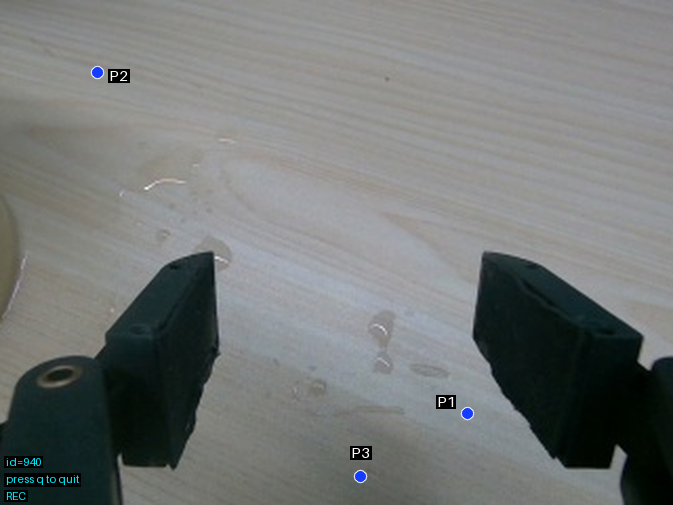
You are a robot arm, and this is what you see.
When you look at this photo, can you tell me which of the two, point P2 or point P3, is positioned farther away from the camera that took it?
Point P2.
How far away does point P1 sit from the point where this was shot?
It's 5.3 inches away.
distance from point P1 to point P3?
roughly 1.4 inches
